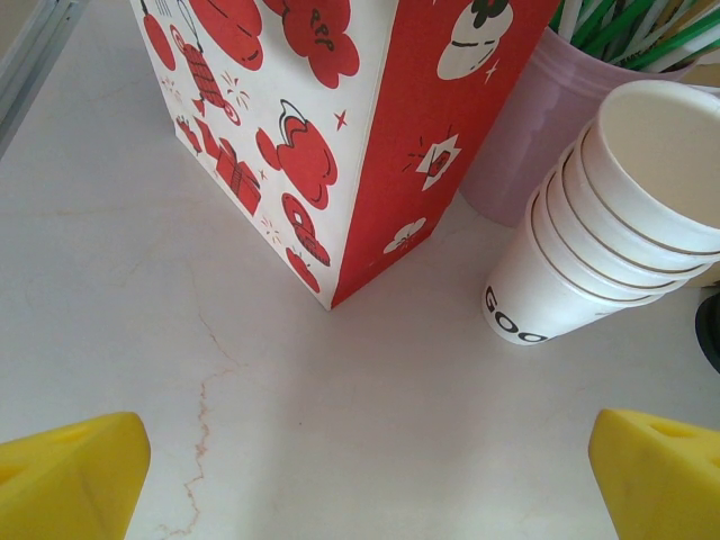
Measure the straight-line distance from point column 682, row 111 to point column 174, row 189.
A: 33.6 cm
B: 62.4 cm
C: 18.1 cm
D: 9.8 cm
A
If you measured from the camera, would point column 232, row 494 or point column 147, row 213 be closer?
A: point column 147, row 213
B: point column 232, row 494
B
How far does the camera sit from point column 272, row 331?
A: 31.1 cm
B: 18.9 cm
A
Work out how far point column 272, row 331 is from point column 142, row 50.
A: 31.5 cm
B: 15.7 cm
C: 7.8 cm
A
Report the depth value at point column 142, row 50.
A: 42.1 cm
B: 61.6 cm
A
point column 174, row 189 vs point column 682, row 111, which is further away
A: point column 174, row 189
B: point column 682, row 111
A
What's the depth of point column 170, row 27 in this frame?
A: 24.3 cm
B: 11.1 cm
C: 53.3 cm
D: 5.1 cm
A
